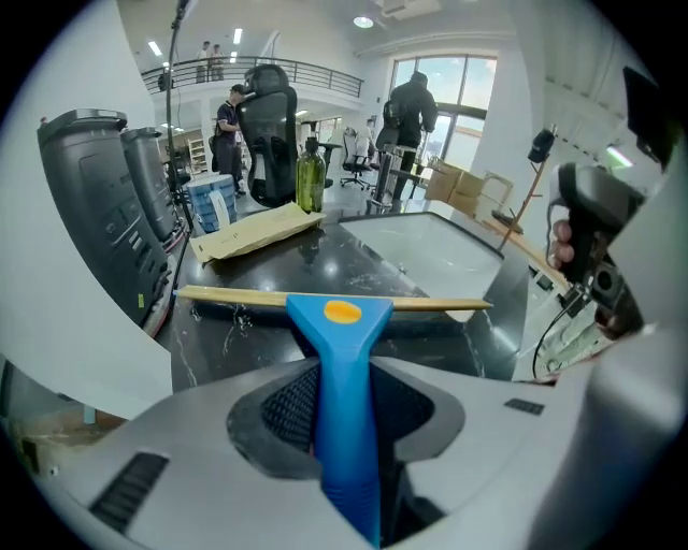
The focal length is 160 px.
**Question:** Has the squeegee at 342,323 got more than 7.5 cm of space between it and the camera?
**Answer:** Yes.

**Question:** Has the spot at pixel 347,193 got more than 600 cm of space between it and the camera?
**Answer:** No.

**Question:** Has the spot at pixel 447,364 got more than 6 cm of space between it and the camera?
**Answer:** Yes.

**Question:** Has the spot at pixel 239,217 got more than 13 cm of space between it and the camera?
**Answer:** Yes.

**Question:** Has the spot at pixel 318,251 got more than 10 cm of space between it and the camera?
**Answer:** Yes.

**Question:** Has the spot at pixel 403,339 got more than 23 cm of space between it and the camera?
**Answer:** No.

